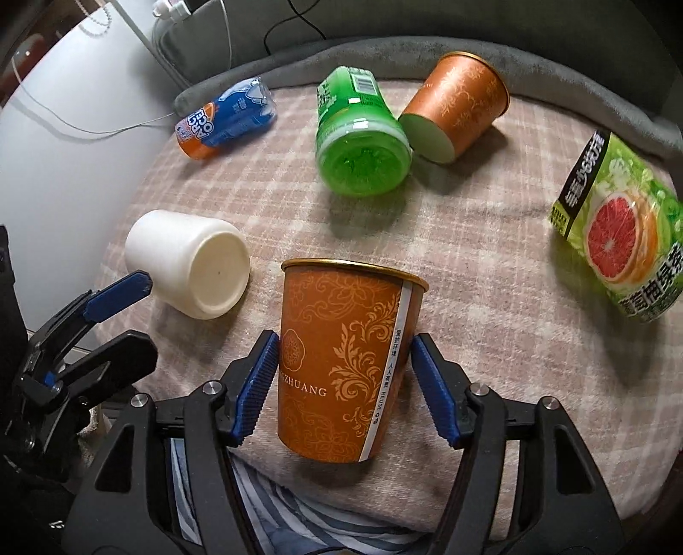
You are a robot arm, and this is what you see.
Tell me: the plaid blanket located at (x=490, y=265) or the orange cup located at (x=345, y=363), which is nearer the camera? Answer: The orange cup.
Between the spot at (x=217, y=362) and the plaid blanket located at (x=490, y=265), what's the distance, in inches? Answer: 7.9 in.
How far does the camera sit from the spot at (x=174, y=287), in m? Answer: 0.137 m.
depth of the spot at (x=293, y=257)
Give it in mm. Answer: 188 mm.
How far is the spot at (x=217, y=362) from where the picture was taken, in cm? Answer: 17.4 cm.
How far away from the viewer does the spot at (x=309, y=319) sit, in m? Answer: 0.095 m.
